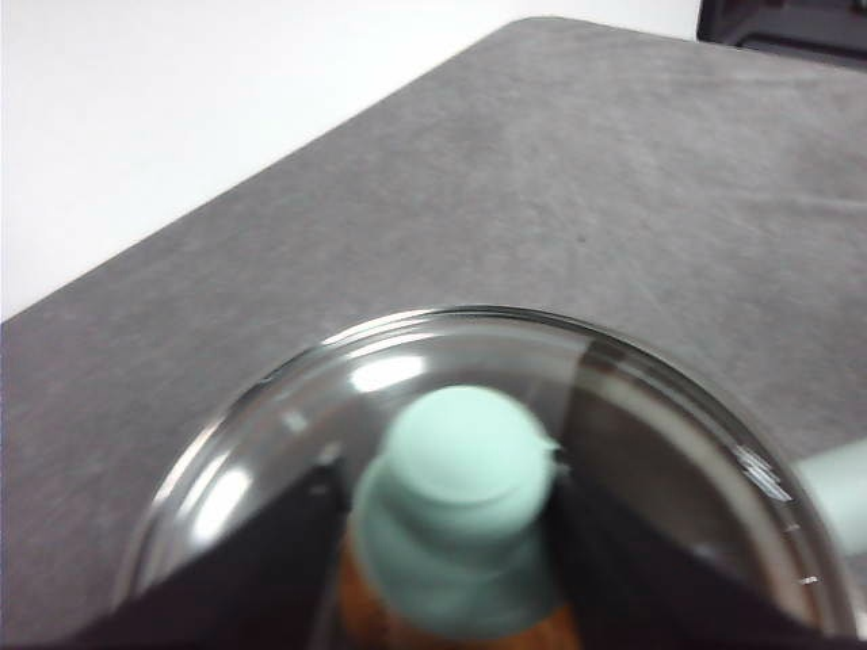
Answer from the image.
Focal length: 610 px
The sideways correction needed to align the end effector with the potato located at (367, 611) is 0.6 in to the left.
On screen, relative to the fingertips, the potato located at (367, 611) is lower.
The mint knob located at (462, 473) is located 1.2 in from the end effector's fingertips.
